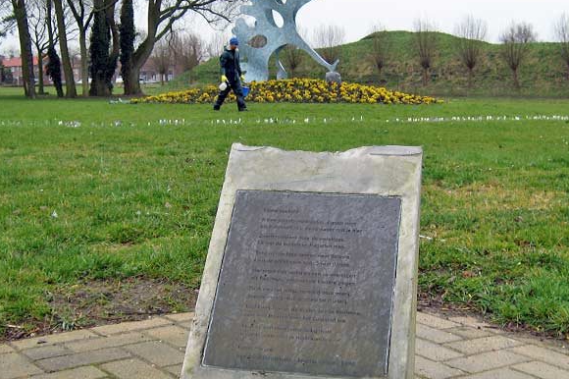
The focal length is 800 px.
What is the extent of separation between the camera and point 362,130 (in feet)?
43.9

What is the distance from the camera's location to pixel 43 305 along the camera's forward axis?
4.62m

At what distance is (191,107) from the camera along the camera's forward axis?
22233mm

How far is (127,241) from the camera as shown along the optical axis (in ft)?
19.9

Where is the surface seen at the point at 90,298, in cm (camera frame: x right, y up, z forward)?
(-118, -66, 486)

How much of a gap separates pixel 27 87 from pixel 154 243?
35.1 m

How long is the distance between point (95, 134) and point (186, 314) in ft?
29.3

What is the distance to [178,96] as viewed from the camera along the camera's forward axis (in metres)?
26.7

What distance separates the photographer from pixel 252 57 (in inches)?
1209

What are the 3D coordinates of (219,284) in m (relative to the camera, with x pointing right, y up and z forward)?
(-0.27, -0.39, 3.29)

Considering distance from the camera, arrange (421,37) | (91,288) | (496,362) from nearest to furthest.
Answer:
(496,362) → (91,288) → (421,37)

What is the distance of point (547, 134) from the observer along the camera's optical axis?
13458 millimetres

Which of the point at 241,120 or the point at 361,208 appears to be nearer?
the point at 361,208

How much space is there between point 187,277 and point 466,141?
7737 millimetres

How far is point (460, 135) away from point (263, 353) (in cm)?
1059

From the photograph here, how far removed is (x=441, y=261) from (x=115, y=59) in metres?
36.0

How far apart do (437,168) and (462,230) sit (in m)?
2.85

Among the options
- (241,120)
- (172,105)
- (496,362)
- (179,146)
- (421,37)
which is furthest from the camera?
(421,37)

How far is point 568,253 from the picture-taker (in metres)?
5.39

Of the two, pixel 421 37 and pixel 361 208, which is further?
pixel 421 37

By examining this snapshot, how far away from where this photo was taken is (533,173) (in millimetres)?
8616

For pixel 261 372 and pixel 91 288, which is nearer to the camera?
pixel 261 372

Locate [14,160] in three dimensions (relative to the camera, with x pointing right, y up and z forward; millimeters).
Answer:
(-3281, 352, 9741)
